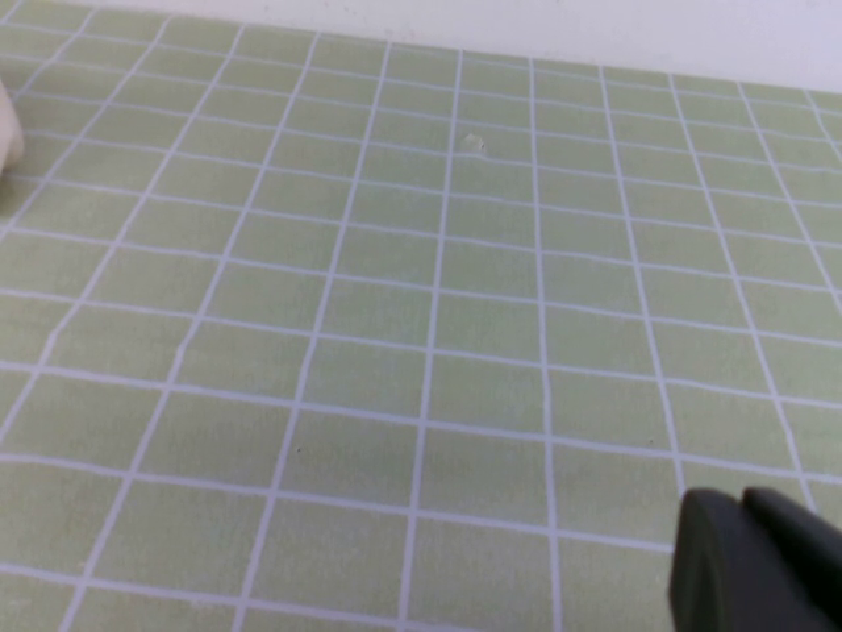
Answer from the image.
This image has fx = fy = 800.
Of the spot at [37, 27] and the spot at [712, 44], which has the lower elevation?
It's the spot at [37, 27].
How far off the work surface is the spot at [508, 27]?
It's 17 millimeters up.
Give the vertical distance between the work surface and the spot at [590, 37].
Its height is 17 millimeters.
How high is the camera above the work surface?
It's 258 millimeters up.
